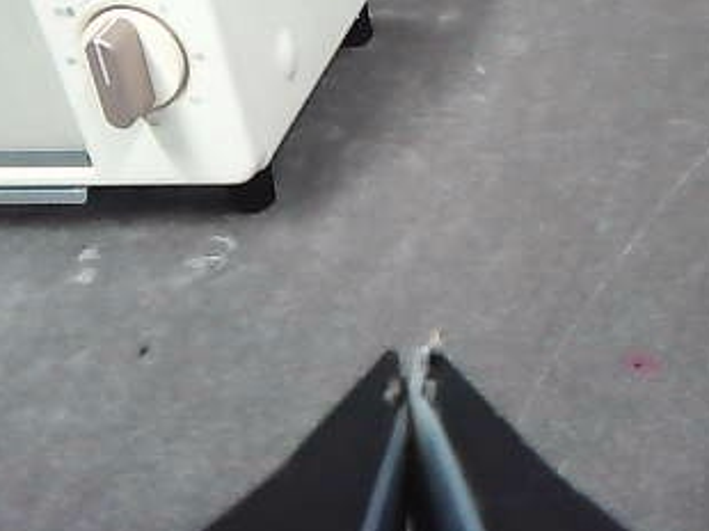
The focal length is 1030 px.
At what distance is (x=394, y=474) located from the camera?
10.8cm

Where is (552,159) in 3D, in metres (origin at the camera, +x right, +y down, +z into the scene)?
(0.076, -0.041, 0.393)

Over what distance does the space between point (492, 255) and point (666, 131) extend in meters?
0.10

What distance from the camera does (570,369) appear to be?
0.991 ft

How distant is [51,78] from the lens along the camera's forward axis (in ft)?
1.19

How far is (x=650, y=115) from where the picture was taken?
1.332 feet

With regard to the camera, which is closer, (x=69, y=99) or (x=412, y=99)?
(x=69, y=99)

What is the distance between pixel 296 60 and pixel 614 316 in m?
0.16

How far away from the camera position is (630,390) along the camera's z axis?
0.29 m

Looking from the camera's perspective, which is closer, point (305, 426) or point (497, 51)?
point (305, 426)

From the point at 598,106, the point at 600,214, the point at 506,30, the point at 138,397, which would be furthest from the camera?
the point at 506,30

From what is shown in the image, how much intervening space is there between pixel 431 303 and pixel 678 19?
0.22m

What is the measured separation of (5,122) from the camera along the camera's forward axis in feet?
1.25

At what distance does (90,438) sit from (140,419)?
1.5 centimetres

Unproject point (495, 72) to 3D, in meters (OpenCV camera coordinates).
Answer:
(0.064, -0.088, 0.459)

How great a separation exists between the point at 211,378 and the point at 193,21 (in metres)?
0.11

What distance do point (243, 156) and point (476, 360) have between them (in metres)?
0.11

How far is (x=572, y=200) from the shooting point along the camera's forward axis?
369mm

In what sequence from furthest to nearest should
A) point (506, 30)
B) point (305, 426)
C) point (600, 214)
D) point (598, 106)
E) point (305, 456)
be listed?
point (506, 30), point (598, 106), point (600, 214), point (305, 426), point (305, 456)

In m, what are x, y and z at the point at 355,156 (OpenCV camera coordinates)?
(0.000, -0.045, 0.421)

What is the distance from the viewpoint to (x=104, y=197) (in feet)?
1.41

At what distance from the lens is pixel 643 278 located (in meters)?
0.33

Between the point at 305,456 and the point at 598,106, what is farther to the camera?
the point at 598,106
